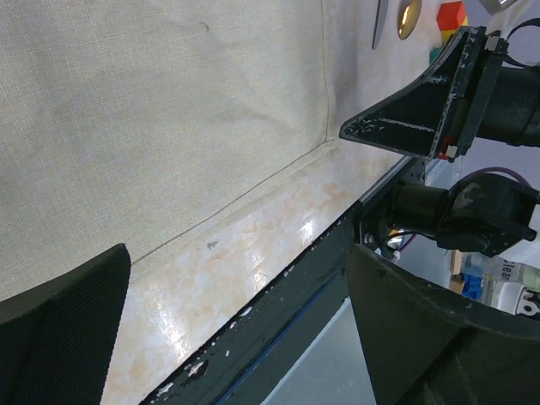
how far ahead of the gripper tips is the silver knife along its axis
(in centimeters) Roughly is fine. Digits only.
32
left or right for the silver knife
right
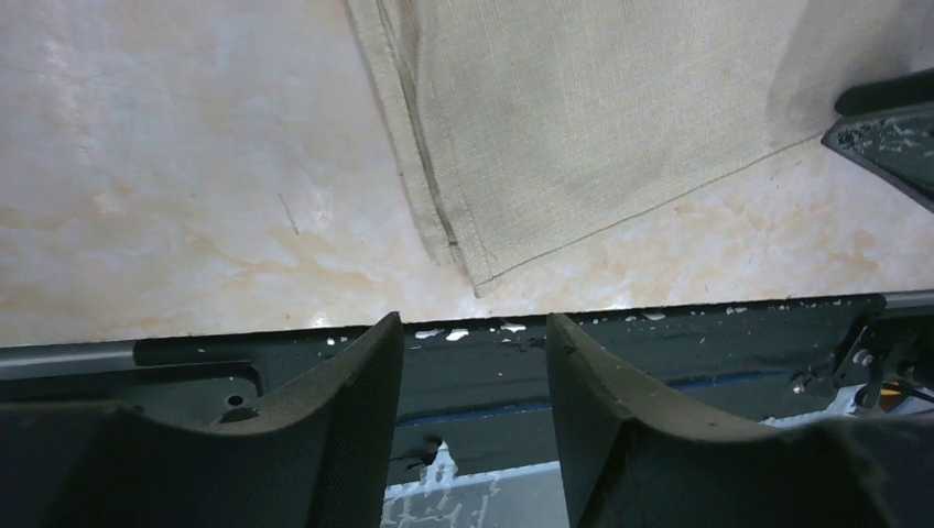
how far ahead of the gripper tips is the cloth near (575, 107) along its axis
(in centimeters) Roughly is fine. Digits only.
10
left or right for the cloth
right
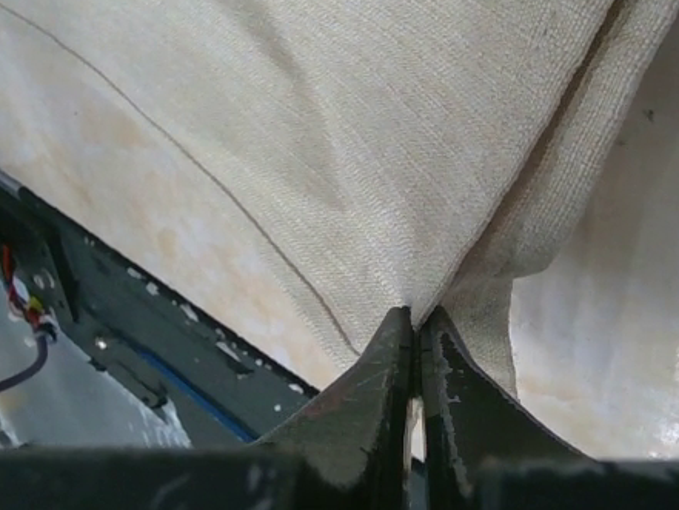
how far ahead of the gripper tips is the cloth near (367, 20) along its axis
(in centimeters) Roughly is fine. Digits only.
7
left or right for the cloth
left
